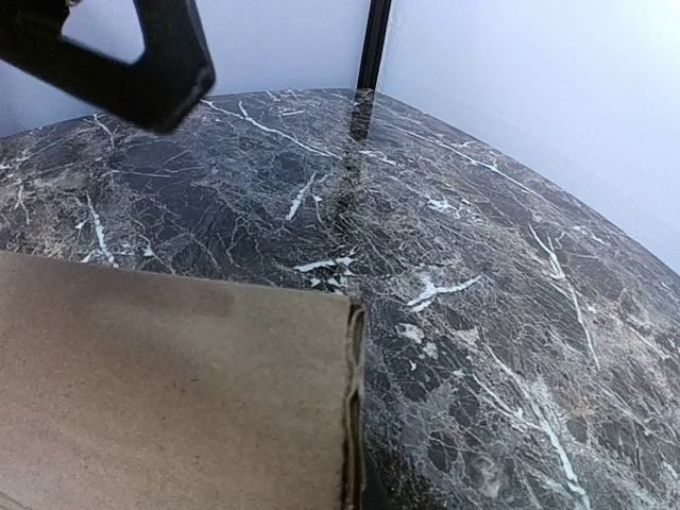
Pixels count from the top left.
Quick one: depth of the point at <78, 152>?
31.8 cm
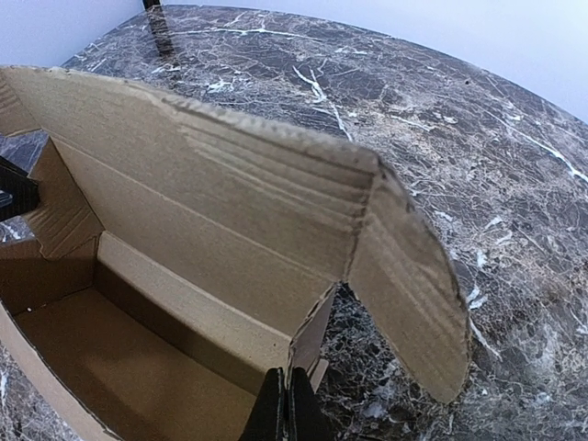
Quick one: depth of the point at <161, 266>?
17.7 cm
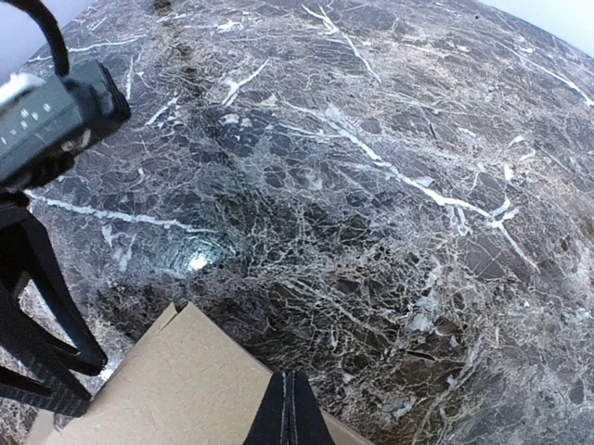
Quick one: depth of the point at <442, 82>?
24.6 cm
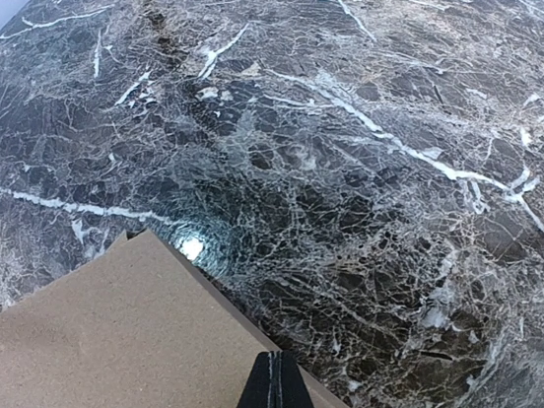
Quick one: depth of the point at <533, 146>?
17.7 cm
